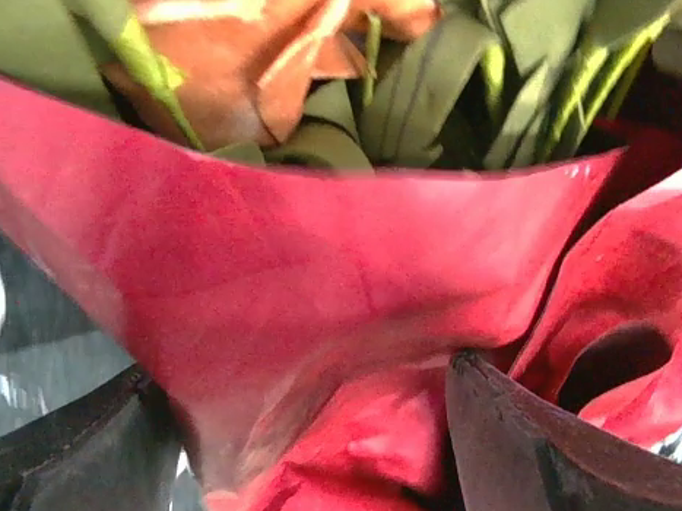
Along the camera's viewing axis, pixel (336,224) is 100 millimeters out.
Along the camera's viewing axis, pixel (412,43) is 112 millimeters out.
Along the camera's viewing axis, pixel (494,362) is 136 millimeters out.
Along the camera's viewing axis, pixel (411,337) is 120 millimeters out.
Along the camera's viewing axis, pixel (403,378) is 128 millimeters out.
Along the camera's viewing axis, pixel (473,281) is 115 millimeters out.
